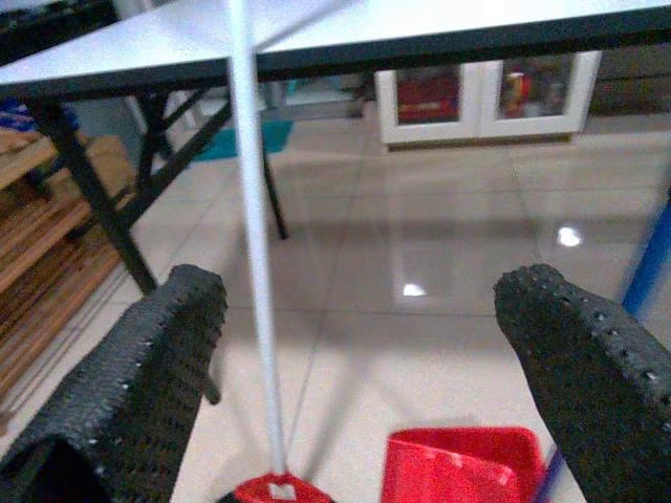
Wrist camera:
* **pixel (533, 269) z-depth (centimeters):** 9.3
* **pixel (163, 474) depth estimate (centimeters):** 6.9
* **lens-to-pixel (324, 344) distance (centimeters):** 98.8
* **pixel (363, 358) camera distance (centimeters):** 94.4
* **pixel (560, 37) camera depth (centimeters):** 34.3
